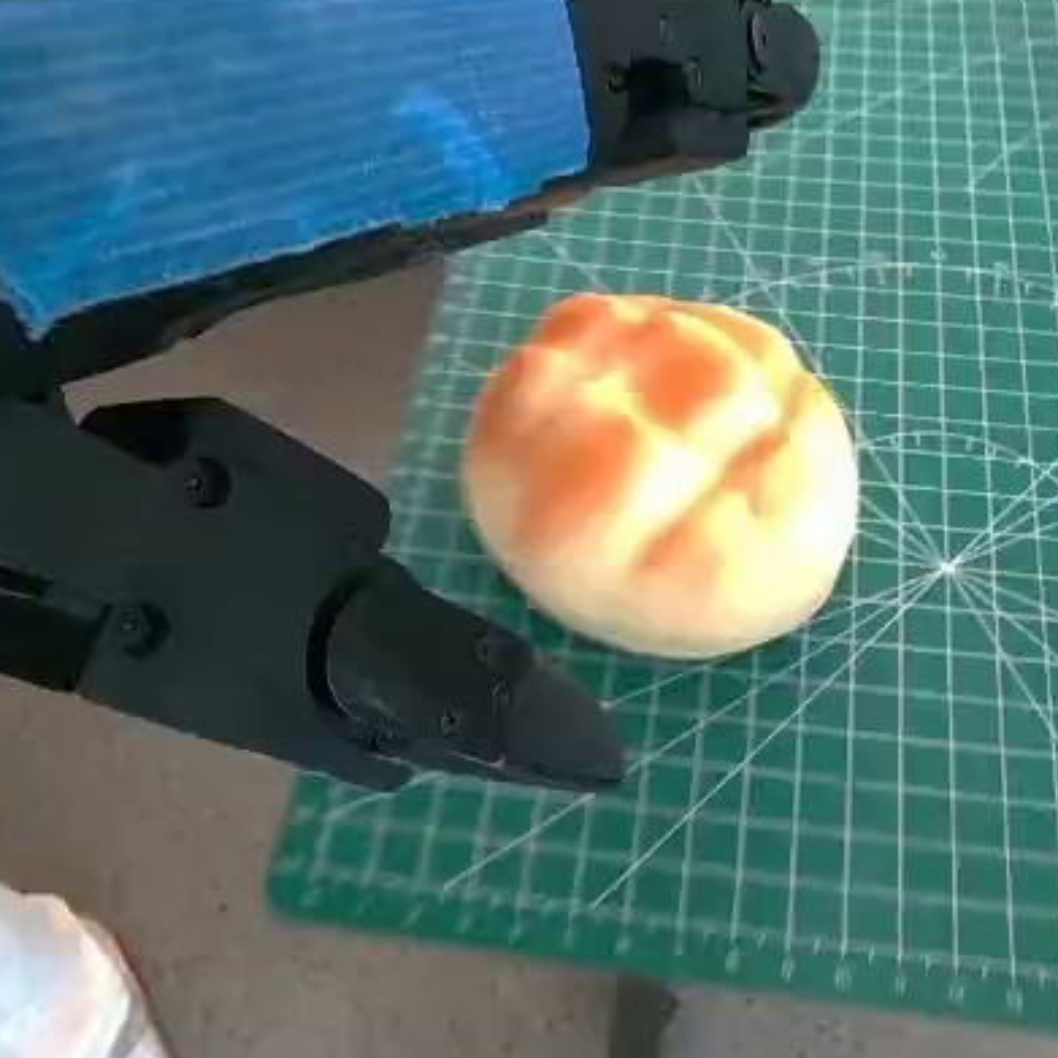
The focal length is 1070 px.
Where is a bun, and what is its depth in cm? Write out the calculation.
Location: (661, 469)
Edges: (466, 444), (856, 509)
Apparent size = sqrt((856 - 466)^2 + (509 - 444)^2) = 395 px
Real size ≈ 7.2 cm
Distance = focal length * real size / apparent size = 1070 * 7.2 / 395 = 19.5 cm
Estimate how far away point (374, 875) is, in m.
0.197
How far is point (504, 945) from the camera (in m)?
0.190
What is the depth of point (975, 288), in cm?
27.2
